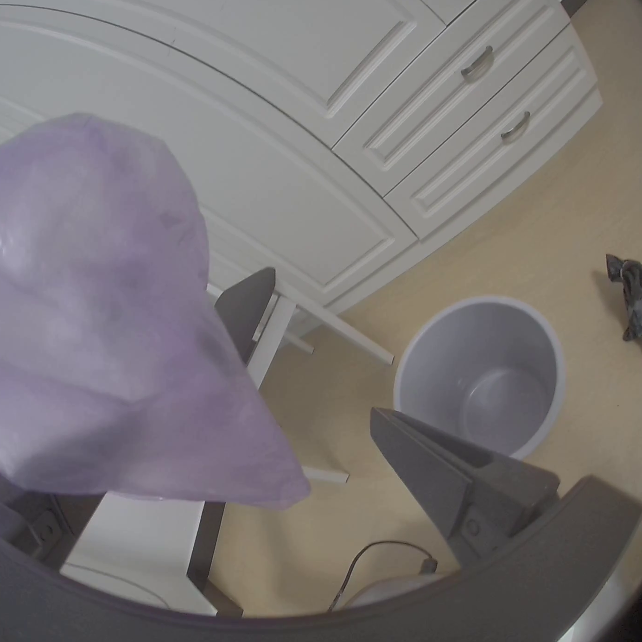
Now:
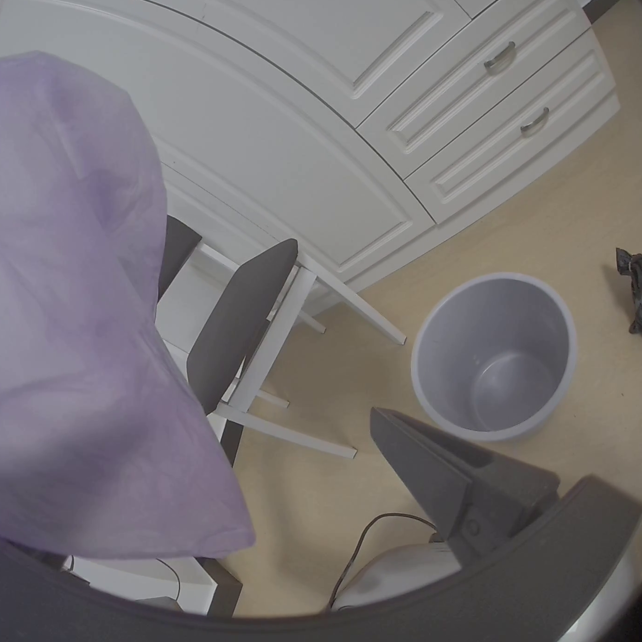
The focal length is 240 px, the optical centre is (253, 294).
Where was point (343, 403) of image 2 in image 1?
[333, 425]
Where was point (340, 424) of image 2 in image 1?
[331, 447]
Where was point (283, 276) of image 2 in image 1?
[264, 302]
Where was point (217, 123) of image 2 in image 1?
[192, 150]
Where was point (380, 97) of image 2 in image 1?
[355, 115]
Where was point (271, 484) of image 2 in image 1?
[265, 509]
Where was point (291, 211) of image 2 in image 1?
[271, 234]
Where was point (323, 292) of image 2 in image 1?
[305, 317]
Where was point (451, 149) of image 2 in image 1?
[430, 163]
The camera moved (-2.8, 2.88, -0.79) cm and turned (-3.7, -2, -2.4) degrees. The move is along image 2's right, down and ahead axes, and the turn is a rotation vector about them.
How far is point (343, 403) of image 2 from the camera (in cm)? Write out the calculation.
In image 1: (333, 425)
Lens distortion: too large to triangulate
Depth by eye ≈ 66.4 cm
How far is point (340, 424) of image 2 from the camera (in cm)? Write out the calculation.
In image 1: (331, 447)
Lens distortion: too large to triangulate
Depth by eye ≈ 62.6 cm
